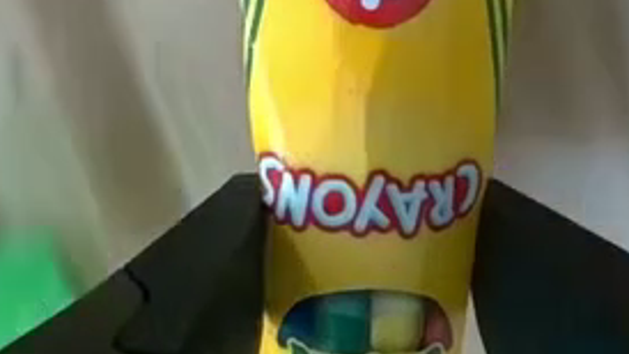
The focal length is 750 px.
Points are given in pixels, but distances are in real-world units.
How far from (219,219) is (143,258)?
1.3 centimetres

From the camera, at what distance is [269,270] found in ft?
0.307

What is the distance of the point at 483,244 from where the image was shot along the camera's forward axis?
0.096m

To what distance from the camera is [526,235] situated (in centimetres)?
8.7

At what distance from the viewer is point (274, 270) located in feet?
0.306

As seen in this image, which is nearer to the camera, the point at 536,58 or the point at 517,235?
the point at 517,235

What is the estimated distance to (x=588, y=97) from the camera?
0.378 ft

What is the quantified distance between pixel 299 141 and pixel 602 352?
37 mm

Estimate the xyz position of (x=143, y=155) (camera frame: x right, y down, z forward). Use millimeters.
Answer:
(-32, -4, 141)

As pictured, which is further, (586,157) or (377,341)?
(586,157)

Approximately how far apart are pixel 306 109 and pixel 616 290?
36 millimetres

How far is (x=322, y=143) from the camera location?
8.4 cm

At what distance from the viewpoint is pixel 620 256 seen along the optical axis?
80 mm

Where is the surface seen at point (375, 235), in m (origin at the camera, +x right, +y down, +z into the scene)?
(0.007, 0.007, 0.087)

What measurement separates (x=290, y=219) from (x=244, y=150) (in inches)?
1.89

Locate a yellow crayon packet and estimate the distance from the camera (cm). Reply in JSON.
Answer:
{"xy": [373, 19], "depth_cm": 7.9}

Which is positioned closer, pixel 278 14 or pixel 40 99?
pixel 278 14

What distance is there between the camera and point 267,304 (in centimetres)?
9.5
